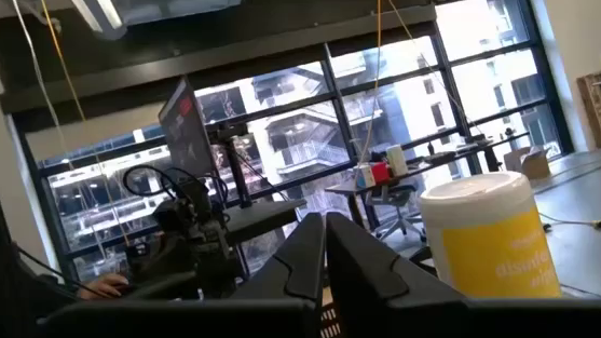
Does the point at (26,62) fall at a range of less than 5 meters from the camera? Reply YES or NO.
YES.
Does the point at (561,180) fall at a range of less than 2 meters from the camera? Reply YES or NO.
NO.
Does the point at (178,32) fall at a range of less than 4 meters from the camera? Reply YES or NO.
YES.
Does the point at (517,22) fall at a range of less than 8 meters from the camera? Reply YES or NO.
YES.
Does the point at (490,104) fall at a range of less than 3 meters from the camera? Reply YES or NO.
NO.
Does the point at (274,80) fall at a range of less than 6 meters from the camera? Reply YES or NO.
YES.
